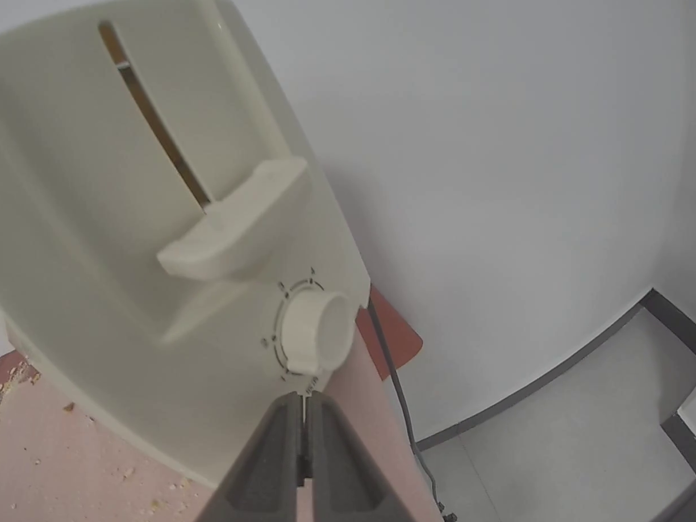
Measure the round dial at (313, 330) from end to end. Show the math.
Actual size ≈ 3.1 cm
Edges: (299, 376), (326, 291)
Size in the image = √((326 − 299)² + (376 − 291)²) = 89 px
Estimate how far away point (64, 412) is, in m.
0.174
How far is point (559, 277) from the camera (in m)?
0.425
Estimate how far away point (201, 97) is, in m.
0.082
